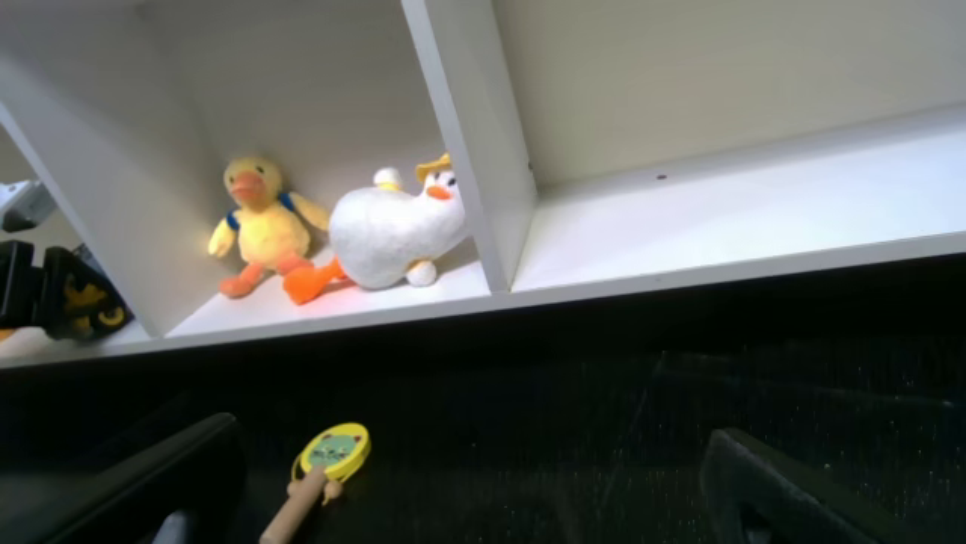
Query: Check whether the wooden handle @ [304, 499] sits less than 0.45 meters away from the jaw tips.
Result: Yes
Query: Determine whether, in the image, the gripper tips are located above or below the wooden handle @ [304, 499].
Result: In the image, the gripper tips are above the wooden handle @ [304, 499].
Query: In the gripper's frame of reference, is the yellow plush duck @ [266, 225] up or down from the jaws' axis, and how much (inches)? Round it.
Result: Move 4 inches down.
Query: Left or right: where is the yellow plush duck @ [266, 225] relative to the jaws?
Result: My answer: left.
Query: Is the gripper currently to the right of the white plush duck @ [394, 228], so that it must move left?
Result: Yes
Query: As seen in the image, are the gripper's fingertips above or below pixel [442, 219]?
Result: In the image, the gripper's fingertips are below pixel [442, 219].
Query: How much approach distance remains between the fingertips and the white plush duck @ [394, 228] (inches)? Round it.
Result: Still 10 inches.
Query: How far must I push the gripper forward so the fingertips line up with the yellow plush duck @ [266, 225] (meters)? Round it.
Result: Around 0.35 meters forward.
